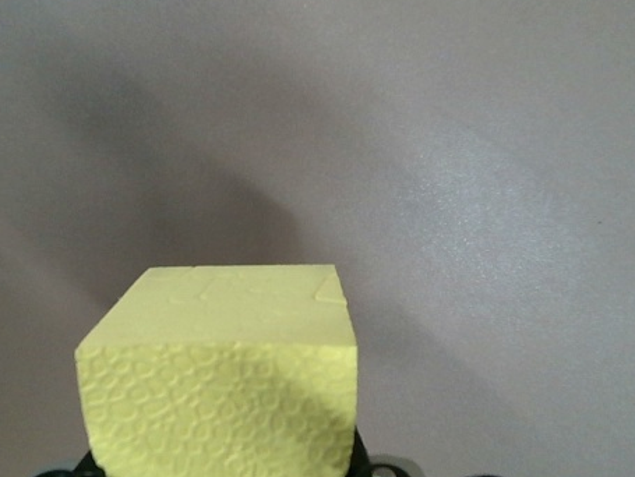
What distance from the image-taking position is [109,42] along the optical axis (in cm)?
21.4

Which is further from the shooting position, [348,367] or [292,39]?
[292,39]

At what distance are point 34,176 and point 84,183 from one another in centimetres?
2.3

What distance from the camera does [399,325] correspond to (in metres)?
0.233

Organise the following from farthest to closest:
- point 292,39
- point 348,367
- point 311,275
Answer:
point 292,39
point 311,275
point 348,367

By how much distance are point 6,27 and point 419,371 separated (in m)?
0.228

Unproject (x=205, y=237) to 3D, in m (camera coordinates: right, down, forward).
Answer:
(-0.048, 0.000, 0.228)

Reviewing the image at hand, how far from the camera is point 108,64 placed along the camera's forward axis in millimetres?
215

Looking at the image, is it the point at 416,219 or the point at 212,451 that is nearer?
the point at 212,451

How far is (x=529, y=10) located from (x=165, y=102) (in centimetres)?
14.7

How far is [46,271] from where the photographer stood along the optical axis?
0.760 ft

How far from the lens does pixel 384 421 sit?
0.241 metres

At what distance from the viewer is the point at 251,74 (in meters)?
0.216

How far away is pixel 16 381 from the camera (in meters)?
0.242

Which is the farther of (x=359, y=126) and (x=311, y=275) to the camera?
(x=359, y=126)

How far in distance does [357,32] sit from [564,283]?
0.431 ft

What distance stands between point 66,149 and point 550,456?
247 millimetres

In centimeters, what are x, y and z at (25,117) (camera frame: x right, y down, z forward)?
(-12.5, -5.2, 22.0)

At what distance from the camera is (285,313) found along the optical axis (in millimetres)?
128

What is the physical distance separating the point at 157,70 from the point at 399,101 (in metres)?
0.099

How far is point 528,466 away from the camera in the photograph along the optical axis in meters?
0.243

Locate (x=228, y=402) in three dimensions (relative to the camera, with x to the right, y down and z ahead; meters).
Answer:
(-0.019, 0.034, 0.111)

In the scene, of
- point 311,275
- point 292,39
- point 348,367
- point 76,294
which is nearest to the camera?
point 348,367
